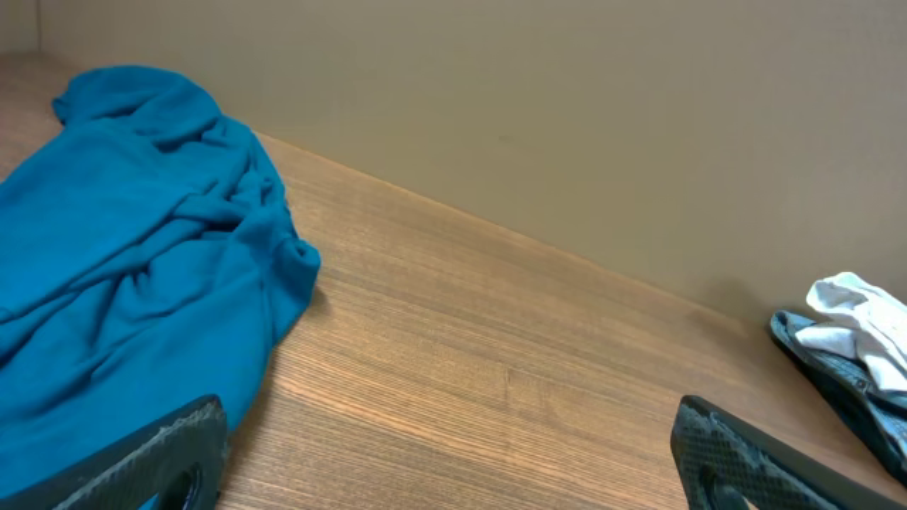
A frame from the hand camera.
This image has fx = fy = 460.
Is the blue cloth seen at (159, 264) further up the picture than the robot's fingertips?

yes

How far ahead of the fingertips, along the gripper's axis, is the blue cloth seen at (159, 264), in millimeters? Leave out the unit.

206

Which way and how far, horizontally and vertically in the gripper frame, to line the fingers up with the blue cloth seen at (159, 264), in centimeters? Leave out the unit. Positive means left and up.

(20.1, -7.0)

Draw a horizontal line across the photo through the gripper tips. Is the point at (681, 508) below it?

yes

